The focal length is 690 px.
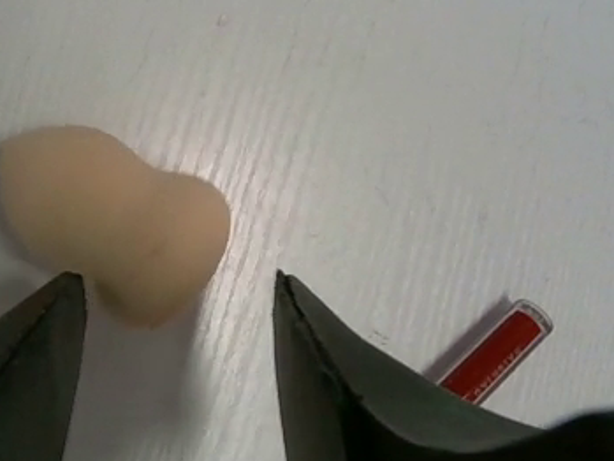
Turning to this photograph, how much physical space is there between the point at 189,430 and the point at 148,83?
92 millimetres

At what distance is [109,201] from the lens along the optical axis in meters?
0.160

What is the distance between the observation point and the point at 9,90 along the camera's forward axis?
162mm

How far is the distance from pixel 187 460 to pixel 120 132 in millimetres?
88

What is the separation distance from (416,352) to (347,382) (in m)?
0.121

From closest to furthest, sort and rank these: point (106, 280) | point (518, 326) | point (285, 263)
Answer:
point (106, 280)
point (285, 263)
point (518, 326)

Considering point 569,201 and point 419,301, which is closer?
point 419,301

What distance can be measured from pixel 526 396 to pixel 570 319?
28 millimetres

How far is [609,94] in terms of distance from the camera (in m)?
0.234

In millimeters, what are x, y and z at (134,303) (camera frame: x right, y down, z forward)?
(-43, 18, 167)

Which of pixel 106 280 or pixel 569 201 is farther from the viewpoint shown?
pixel 569 201

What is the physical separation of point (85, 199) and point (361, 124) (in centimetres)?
8.3

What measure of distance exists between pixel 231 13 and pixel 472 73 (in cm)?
7.6

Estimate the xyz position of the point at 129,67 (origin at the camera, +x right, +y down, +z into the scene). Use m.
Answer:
(-0.046, -0.042, 0.174)

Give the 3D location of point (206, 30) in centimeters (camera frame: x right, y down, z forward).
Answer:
(-2.7, -5.4, 18.2)

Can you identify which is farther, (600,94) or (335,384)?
(600,94)

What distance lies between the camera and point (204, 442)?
183mm

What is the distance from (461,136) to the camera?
0.698 ft

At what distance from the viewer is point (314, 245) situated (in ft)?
0.638

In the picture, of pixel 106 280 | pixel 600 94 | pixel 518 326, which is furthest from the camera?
pixel 600 94

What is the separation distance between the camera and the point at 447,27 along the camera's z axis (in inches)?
8.30

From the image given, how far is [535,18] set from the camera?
223 mm

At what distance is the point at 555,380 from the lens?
226 millimetres
